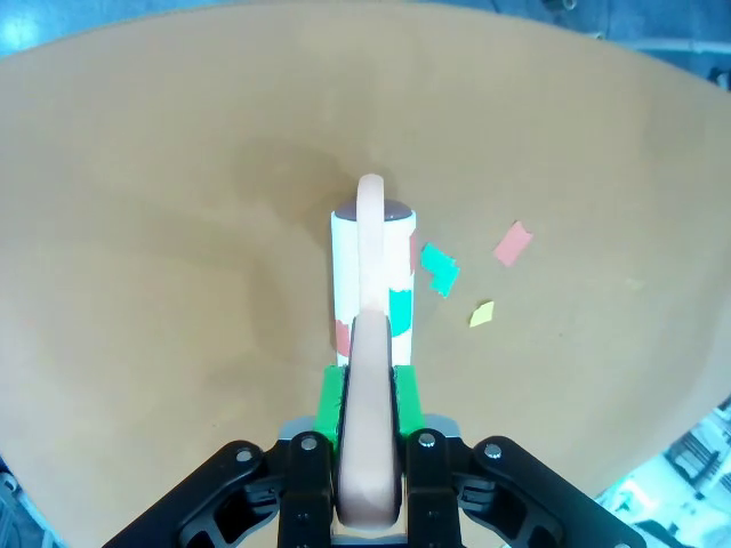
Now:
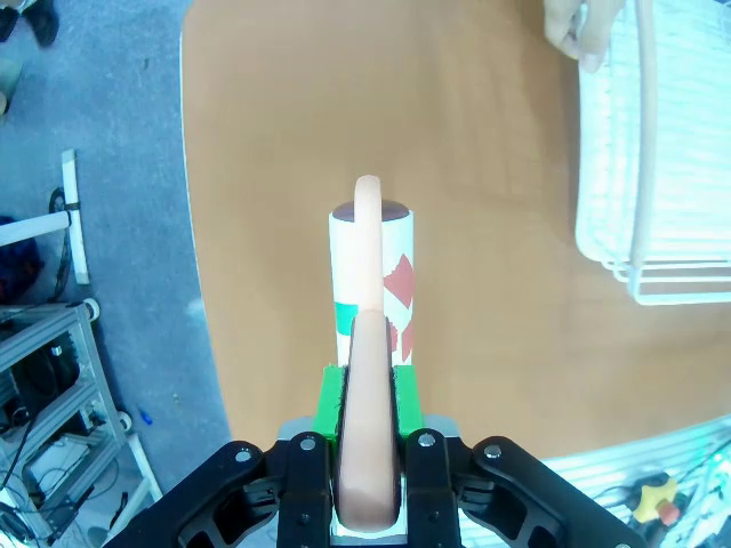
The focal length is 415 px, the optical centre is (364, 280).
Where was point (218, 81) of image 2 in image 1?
out of view
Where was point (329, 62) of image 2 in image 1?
[110, 214]
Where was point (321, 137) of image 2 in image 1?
[124, 345]
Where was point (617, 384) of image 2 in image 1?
hidden
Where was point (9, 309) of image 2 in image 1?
out of view
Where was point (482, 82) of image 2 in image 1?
hidden
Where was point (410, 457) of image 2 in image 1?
on the gripper
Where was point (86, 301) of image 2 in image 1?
out of view
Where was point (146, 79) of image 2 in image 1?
out of view
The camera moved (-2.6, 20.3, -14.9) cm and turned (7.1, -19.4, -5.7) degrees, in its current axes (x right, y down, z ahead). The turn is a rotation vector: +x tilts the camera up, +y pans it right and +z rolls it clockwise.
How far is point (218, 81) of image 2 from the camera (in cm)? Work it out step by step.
Same point in image 1: out of view, so can't triangulate
Estimated depth ~ 38.8 cm
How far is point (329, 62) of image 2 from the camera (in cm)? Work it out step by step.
Same point in image 1: (110, 214)
Lens distortion: too large to triangulate
Estimated depth ~ 38.1 cm
